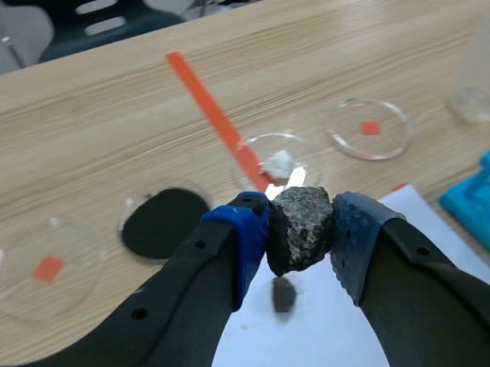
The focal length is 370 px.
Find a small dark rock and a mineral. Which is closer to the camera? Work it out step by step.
Small dark rock: pixel (283, 296), depth ≈ 28.0 cm
Mineral: pixel (301, 220), depth ≈ 13.7 cm
Depths: 13.7 < 28.0
Closer to the camera: mineral
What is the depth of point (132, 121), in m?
0.41
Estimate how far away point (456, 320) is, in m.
0.08
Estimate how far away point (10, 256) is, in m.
0.32
